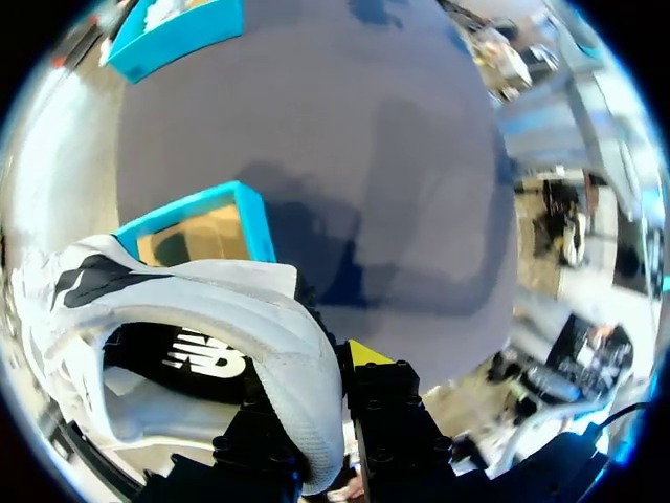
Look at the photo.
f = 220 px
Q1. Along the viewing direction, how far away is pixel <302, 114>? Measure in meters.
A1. 0.340 meters.

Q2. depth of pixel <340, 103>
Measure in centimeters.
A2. 34.6 centimeters.

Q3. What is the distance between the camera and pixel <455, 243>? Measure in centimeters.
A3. 43.8 centimeters.

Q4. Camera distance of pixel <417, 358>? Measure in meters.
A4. 0.480 meters.

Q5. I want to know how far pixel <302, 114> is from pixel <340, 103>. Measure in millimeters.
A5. 78 millimeters.

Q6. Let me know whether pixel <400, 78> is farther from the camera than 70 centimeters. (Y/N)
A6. N.

